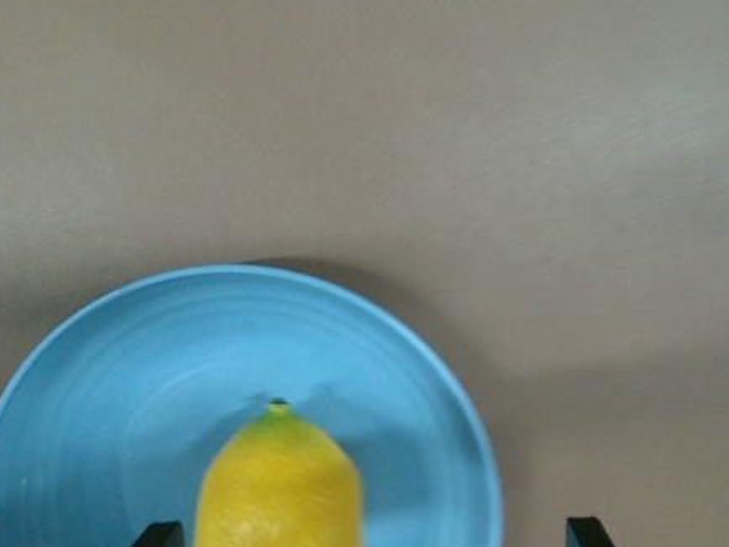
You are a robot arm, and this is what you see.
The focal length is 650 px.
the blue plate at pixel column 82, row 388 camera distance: 0.258 m.
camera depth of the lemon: 0.209 m.
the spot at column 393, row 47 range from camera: 0.254 m.
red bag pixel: Red bag not found.
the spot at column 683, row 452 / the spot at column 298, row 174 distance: 0.197 m.
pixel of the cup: Cup not visible.
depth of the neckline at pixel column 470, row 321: Not visible.
